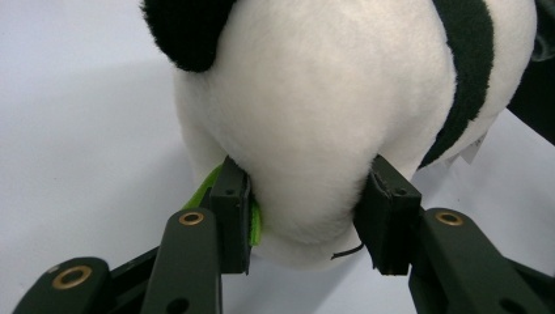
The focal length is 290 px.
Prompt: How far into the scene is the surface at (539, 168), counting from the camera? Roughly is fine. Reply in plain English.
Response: Depth: 35 centimeters.

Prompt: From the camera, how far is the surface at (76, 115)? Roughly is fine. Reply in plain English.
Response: It's 16 centimeters away.

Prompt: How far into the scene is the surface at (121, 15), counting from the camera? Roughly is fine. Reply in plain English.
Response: It's 23 centimeters away.

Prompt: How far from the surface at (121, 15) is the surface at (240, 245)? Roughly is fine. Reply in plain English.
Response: Straight line: 23 centimeters.

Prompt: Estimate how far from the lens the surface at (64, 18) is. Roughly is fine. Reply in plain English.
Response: I'd say 20 centimeters.

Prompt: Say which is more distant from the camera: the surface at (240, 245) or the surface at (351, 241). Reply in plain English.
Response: I'd go with the surface at (351, 241).

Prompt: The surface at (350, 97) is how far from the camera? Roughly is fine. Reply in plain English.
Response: I'd estimate 9 centimeters.

